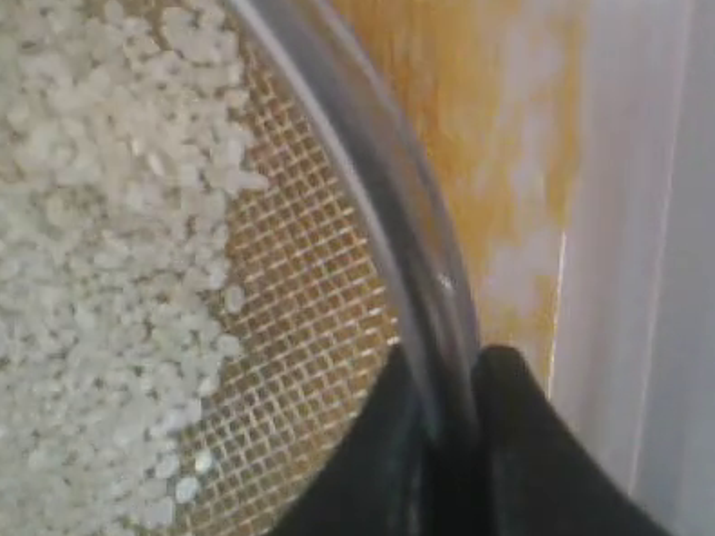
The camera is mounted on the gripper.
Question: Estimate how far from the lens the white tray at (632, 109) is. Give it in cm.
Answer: Roughly 15.5 centimeters.

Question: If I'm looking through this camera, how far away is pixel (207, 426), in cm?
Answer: Somewhere near 15.7 centimeters.

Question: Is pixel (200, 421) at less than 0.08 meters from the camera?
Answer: No.

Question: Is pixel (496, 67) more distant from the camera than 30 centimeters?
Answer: No.

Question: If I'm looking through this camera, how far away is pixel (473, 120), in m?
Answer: About 0.162 meters.

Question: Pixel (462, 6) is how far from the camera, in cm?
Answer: Looks like 15.8 centimeters.

